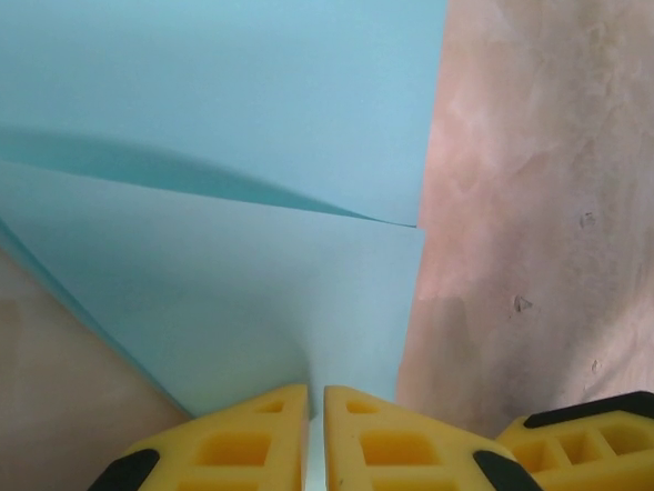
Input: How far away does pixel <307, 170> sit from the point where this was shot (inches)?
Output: Maybe 3.5in.
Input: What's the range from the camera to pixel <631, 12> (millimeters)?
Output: It's roughly 181mm from the lens.
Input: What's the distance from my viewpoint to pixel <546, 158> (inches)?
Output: Looks like 5.9in.
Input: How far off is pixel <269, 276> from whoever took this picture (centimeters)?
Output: Its depth is about 8.6cm.
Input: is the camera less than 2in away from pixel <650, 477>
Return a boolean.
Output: False
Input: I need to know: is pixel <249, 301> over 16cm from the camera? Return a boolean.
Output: False
